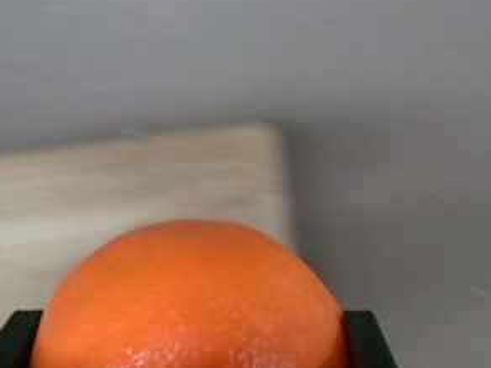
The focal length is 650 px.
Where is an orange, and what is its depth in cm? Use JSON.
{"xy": [189, 363], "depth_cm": 12.6}
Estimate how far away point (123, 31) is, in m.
0.27
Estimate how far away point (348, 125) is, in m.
0.28
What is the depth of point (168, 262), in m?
0.14
